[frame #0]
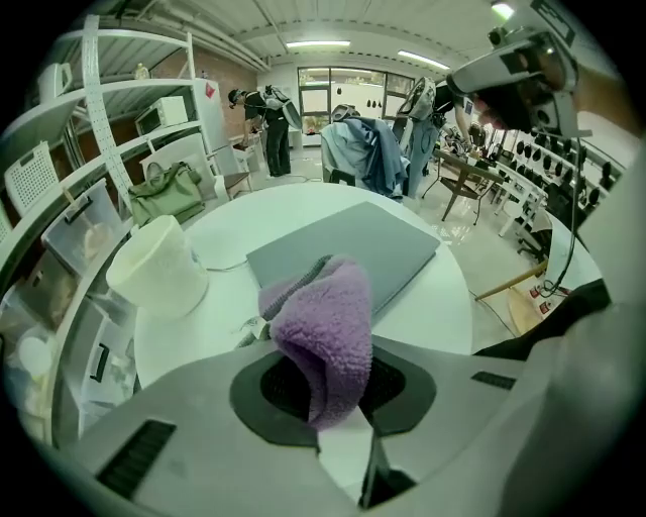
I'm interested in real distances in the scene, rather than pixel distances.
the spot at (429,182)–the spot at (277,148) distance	261.9 cm
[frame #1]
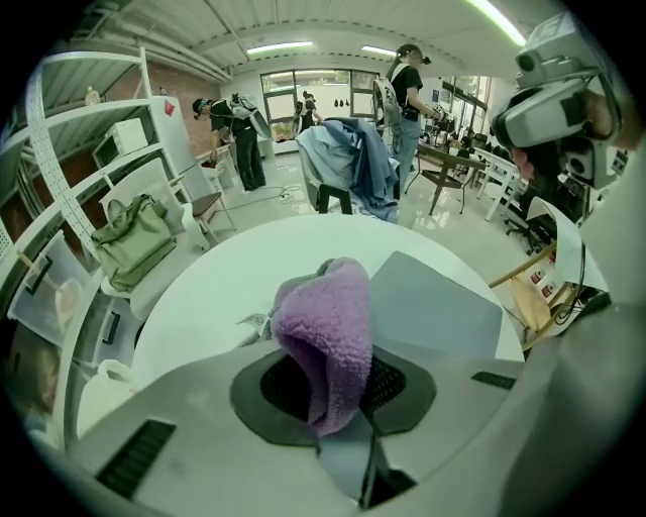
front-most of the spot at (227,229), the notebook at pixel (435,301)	The notebook at pixel (435,301)
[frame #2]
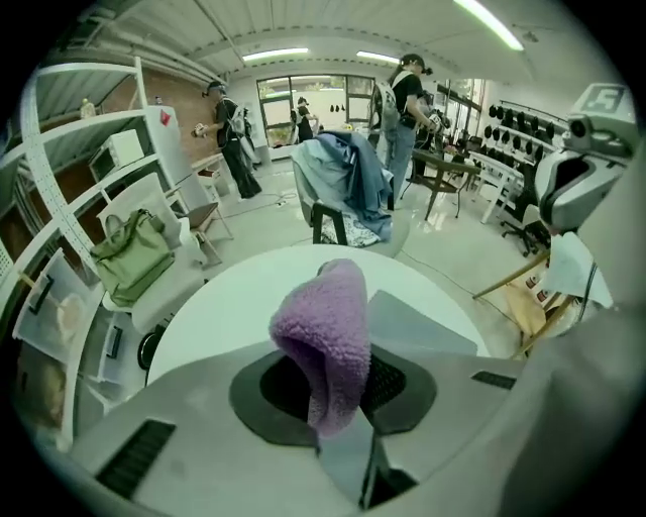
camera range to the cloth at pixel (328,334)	6.5 cm
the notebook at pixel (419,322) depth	16.0 cm
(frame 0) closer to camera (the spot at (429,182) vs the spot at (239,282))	The spot at (239,282)
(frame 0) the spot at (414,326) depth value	12.8 cm
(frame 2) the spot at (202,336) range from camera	17.6 cm
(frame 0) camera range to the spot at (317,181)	209.5 cm
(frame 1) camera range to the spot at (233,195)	210.6 cm
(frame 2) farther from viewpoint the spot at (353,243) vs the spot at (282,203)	The spot at (282,203)
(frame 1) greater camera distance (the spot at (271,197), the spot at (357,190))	The spot at (271,197)
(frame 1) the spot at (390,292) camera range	14.7 cm
